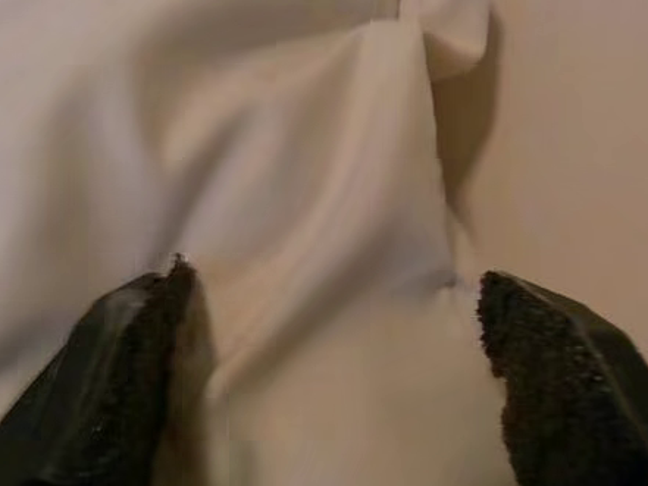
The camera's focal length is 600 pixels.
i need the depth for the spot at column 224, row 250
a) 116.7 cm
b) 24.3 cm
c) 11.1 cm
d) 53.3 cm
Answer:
c) 11.1 cm
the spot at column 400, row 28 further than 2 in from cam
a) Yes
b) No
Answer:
a) Yes
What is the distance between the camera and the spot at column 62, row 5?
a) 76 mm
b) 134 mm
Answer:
b) 134 mm
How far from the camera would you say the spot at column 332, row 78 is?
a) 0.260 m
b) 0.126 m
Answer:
b) 0.126 m
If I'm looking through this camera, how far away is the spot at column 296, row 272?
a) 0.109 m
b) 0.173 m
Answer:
a) 0.109 m
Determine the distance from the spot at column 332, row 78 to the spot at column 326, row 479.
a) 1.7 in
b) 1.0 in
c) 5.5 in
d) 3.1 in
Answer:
d) 3.1 in
